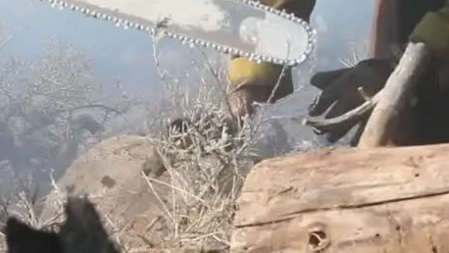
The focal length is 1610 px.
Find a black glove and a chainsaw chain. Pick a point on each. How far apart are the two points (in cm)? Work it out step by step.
Black glove: pixel (347, 93), depth: about 229.7 cm
Chainsaw chain: pixel (115, 20), depth: about 230.1 cm
Offset across the image: about 34.9 cm
Depth offset = 230.1 - 229.7 = 0.4 cm
Total distance = sqrt(offset across the image^2 + depth offset^2) = sqrt(34.9^2 + 0.4^2) = 34.9 cm
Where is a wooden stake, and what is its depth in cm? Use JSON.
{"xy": [395, 100], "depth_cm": 210.8}
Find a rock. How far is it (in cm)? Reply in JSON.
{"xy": [121, 187], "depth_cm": 250.9}
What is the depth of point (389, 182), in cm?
169.6
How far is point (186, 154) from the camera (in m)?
2.359
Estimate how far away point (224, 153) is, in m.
2.330
